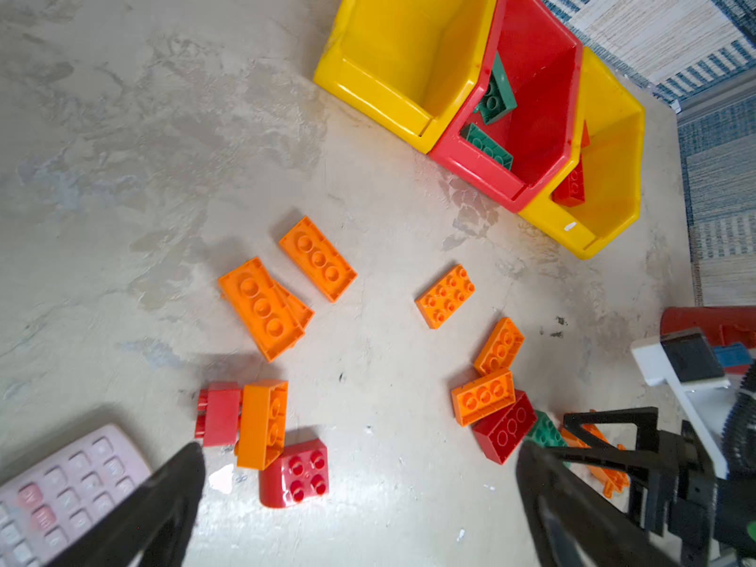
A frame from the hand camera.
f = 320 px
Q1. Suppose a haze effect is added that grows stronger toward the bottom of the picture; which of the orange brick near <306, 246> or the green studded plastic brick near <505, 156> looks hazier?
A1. The orange brick

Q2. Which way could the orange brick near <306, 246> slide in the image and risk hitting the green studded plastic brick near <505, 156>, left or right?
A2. Right

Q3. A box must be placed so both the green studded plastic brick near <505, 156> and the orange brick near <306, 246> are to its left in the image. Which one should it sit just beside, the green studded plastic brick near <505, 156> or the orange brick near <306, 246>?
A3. The green studded plastic brick

